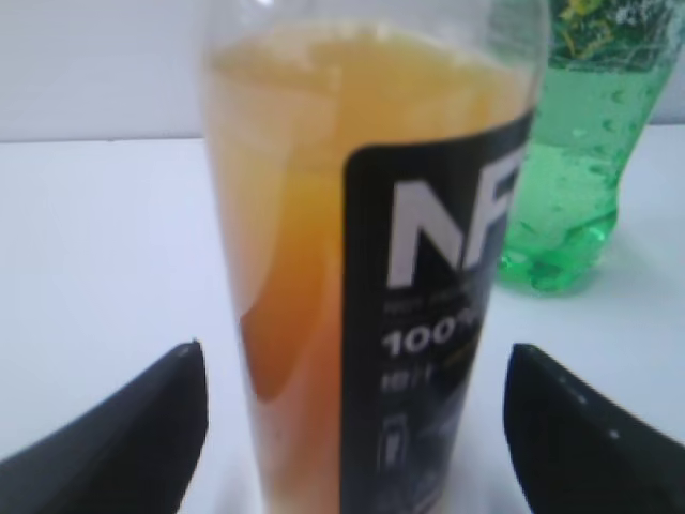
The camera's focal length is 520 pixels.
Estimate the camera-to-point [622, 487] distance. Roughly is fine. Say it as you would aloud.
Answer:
Seven centimetres.
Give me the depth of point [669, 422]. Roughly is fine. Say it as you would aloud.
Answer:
Seventeen centimetres.
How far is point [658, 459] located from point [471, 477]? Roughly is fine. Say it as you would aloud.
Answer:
Nine centimetres.
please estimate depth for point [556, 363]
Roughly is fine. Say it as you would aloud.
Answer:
Ten centimetres.
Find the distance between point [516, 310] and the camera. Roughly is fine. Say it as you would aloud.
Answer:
Twenty-one centimetres.
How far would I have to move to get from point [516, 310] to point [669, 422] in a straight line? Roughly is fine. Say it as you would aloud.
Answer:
Six centimetres.
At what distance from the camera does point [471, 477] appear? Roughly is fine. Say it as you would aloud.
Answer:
Fifteen centimetres.
